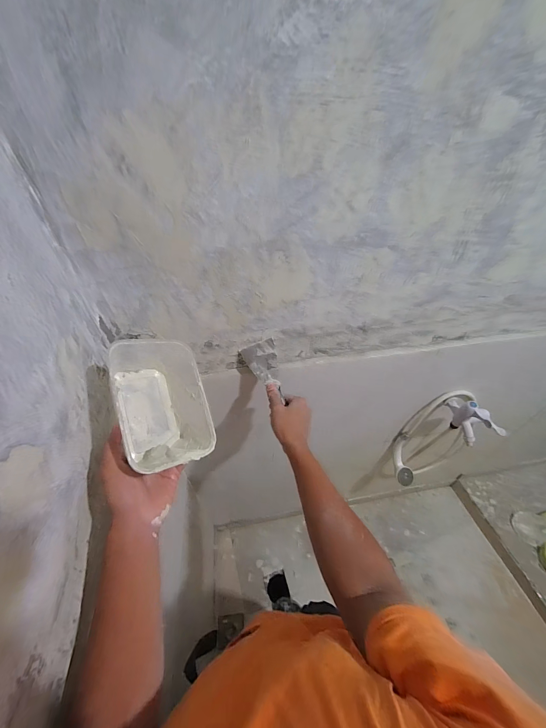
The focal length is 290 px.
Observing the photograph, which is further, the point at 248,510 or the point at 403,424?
the point at 248,510

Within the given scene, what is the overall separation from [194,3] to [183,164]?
128 mm

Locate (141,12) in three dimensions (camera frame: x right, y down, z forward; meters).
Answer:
(-0.121, -0.323, 0.265)

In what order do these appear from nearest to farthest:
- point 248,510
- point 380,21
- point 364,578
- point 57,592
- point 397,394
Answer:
1. point 380,21
2. point 57,592
3. point 364,578
4. point 397,394
5. point 248,510

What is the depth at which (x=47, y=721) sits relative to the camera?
0.955 ft

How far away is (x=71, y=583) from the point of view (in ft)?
1.148

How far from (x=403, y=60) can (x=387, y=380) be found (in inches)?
30.07

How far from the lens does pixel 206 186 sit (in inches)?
14.55

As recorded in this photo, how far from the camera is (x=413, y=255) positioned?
1.644 feet

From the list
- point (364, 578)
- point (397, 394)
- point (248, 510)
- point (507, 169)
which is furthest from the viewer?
point (248, 510)

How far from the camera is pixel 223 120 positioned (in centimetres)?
32.8

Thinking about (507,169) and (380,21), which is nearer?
(380,21)

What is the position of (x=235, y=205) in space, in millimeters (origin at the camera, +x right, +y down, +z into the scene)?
(-51, -215, 390)

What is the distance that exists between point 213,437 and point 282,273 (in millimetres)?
281

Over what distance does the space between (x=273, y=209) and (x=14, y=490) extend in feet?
1.435

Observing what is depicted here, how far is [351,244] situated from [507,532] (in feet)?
5.267

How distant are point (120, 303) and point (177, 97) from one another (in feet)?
0.934

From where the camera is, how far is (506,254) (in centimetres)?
53.5

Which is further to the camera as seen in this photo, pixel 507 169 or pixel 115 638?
pixel 507 169

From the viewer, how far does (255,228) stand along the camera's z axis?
1.370 ft

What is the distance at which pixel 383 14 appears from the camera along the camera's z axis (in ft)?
0.954

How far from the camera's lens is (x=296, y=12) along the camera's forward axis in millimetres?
282

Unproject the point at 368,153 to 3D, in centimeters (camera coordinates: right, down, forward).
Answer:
(12.6, -27.7, 38.0)
